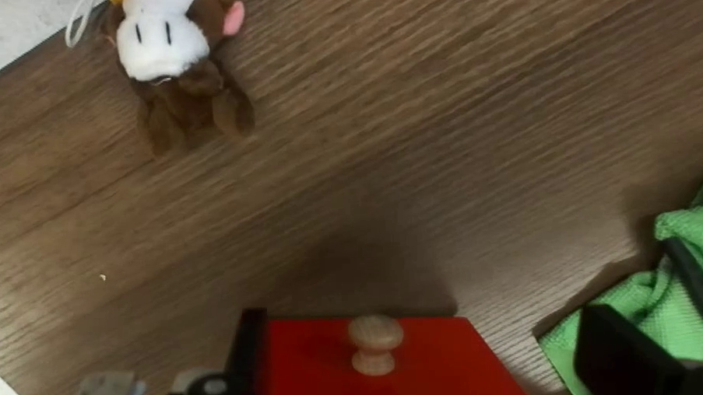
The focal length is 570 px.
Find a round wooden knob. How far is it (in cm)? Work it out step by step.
Position in the image: (376, 332)
Edge pixels: (376, 315), (376, 375)
Size in the image = 375 − 315 = 60 px
True size ≈ 2.6 cm
Distance = focal length × true size / size in the image = 570 × 2.6 / 60 = 24.7 cm
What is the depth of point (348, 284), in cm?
28.1
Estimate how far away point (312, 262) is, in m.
0.28
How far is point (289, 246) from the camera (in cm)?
27.1
